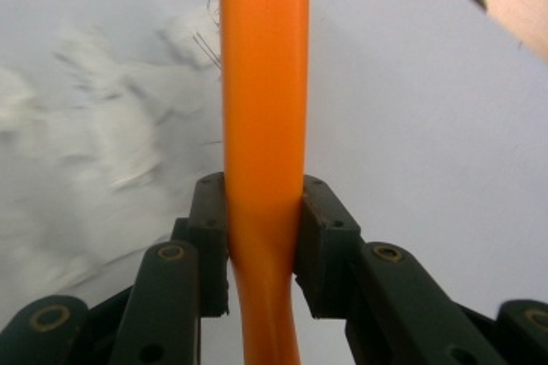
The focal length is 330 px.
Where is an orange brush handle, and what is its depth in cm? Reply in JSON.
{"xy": [264, 25], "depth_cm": 7.7}
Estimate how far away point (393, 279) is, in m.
0.063
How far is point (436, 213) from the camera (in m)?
0.205
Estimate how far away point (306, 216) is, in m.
0.086
